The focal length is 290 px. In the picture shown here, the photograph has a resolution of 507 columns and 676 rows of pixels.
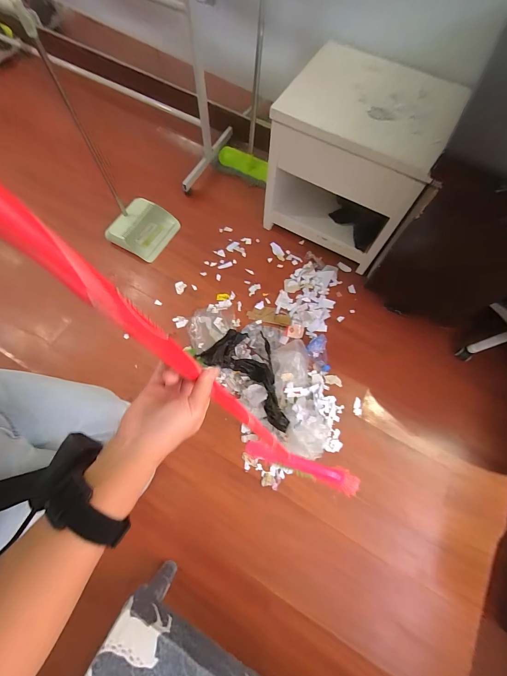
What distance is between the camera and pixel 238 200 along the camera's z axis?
1.498 m

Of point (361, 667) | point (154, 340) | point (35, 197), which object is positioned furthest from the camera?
point (35, 197)

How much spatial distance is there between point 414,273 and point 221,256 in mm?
819

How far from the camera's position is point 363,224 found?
1.184 meters

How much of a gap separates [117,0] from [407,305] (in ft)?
5.868

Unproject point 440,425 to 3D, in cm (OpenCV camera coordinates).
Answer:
(74.5, 34.8, 114.3)

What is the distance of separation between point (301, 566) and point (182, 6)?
1935 mm

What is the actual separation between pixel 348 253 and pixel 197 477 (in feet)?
3.664

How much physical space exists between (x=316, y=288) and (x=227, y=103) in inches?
41.72

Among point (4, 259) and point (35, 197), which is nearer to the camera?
point (4, 259)

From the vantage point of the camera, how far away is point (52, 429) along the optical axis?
1.651 feet

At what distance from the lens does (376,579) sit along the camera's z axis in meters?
0.932

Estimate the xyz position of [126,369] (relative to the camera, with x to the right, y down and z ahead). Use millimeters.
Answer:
(-528, 131, 1189)

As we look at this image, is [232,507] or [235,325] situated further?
[235,325]

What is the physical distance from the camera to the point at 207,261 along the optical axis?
1353 millimetres

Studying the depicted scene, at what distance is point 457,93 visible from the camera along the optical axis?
2.989 feet

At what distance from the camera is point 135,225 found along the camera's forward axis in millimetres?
1347

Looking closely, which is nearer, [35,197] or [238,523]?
[238,523]

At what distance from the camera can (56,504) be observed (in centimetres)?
23.5

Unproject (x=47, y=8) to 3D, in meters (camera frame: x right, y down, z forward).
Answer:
(-1.245, -1.994, 1.734)

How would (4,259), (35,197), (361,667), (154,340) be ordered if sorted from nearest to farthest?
1. (154,340)
2. (361,667)
3. (4,259)
4. (35,197)

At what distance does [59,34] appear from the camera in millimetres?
1761

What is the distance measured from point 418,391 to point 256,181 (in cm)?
124.7
